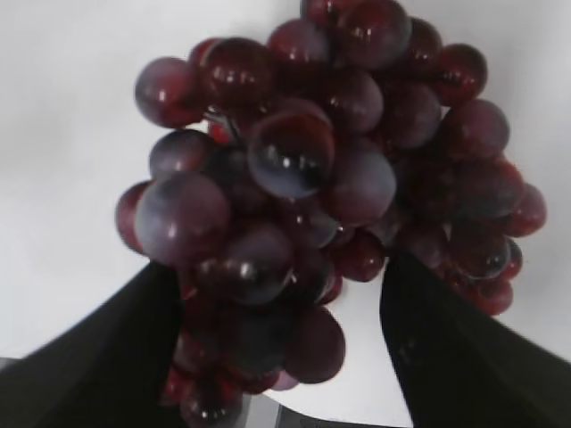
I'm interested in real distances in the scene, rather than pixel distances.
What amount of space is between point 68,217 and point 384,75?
0.455ft

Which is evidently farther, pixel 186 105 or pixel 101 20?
pixel 101 20

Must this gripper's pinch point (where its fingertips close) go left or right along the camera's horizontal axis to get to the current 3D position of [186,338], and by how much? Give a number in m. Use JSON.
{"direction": "left", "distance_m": 0.024}

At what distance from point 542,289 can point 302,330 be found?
139mm

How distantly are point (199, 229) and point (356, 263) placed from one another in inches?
2.96

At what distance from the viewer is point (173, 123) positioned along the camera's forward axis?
4.14 inches

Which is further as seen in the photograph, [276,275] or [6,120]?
[6,120]

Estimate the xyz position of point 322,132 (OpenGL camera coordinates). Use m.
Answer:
(0.007, 0.013, -0.090)

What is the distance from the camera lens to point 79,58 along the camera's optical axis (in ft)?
0.497

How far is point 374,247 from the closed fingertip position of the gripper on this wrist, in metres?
0.037

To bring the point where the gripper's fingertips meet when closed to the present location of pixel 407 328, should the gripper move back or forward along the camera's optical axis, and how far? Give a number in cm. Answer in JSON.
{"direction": "back", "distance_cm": 2.0}

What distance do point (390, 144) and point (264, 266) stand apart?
53 mm

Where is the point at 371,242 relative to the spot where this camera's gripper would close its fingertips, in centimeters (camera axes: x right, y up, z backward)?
(2.9, 1.1, -2.1)

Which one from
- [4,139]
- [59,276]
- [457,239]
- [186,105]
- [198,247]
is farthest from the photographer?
[59,276]

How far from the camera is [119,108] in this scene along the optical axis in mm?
159

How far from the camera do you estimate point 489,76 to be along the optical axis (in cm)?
15.1

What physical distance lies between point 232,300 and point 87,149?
0.347ft

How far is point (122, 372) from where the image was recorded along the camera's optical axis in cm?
8.1

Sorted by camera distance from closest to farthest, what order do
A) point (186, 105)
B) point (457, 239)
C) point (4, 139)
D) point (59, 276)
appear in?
point (186, 105) < point (457, 239) < point (4, 139) < point (59, 276)

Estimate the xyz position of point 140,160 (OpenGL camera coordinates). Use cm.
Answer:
(-5.6, 1.4, -16.8)

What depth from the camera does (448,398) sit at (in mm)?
81

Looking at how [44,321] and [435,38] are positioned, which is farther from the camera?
[44,321]

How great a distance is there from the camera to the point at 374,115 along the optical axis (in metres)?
0.106

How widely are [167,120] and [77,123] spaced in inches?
3.02

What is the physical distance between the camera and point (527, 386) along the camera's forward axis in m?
0.063

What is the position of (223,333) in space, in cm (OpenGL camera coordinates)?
(-1.5, -3.2, -10.4)

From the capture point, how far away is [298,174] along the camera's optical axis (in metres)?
0.087
